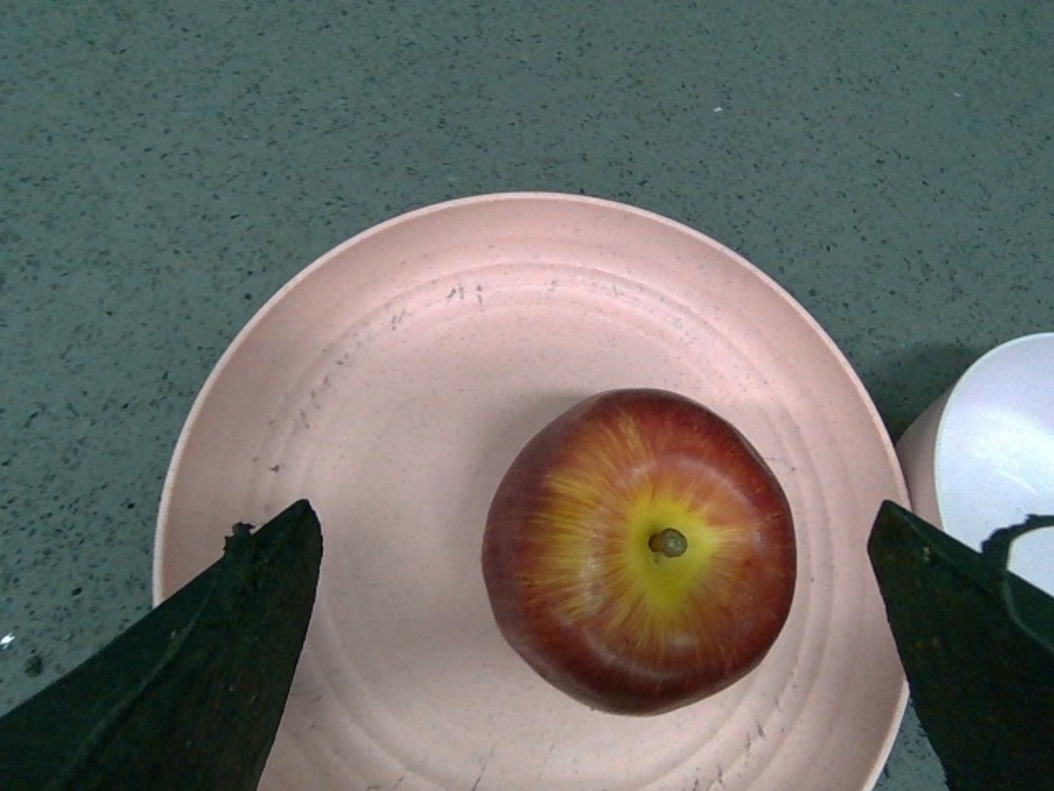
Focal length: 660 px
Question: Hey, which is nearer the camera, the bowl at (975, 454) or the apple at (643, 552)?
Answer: apple

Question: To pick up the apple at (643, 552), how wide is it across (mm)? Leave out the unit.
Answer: 74

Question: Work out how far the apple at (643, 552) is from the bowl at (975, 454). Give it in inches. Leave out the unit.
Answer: 6.9

